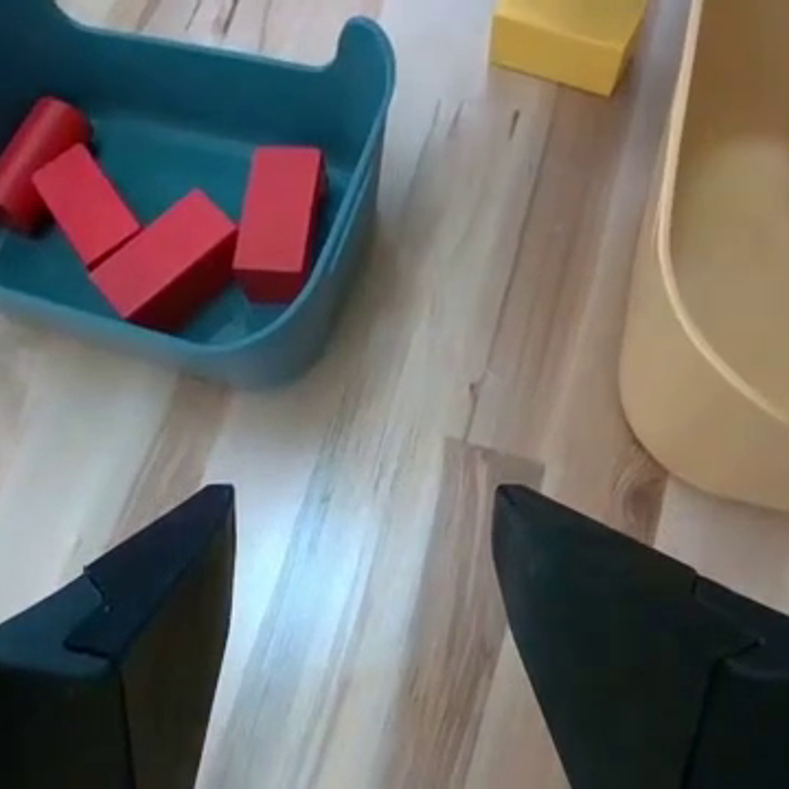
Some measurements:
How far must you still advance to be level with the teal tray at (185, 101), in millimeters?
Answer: 268 mm
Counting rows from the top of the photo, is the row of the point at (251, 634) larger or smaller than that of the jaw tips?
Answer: larger
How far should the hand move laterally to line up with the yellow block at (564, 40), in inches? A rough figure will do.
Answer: 4 in to the right
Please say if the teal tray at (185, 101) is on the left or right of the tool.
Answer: left
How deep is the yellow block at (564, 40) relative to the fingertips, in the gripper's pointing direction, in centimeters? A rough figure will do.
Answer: 25 cm
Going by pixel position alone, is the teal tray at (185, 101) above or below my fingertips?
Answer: above
